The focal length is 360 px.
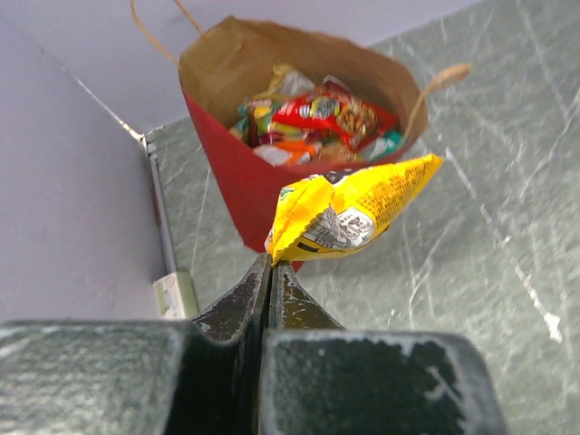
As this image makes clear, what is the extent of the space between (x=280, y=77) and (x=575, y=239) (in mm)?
504

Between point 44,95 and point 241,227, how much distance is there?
0.325 meters

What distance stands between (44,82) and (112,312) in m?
0.332

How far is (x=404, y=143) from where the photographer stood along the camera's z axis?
36.5cm

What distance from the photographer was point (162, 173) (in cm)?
69.2

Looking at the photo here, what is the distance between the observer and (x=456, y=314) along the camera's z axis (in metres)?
0.509

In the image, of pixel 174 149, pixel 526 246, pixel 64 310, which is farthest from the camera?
pixel 174 149

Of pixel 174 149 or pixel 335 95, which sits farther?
pixel 174 149

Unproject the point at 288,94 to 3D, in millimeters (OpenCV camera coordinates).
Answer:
(-1, -197, 558)

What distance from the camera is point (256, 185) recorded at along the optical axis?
401mm

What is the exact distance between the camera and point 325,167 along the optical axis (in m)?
0.346

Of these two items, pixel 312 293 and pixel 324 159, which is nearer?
pixel 324 159

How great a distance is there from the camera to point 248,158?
0.374 m

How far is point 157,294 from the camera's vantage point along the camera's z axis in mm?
571

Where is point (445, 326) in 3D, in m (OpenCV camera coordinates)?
(0.224, 0.153, 0.505)

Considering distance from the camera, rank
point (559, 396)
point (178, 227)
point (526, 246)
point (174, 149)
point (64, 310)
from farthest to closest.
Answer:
point (174, 149) > point (178, 227) > point (526, 246) > point (559, 396) > point (64, 310)

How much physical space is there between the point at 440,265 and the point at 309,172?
1.003 feet

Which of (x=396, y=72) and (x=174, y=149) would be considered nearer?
(x=396, y=72)

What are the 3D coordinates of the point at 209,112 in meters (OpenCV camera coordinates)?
(-0.118, -0.159, 0.525)

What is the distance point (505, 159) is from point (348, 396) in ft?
2.125

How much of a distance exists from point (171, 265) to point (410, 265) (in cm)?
40.0

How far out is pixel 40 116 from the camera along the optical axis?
1.489 feet

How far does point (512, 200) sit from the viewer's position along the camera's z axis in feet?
1.803
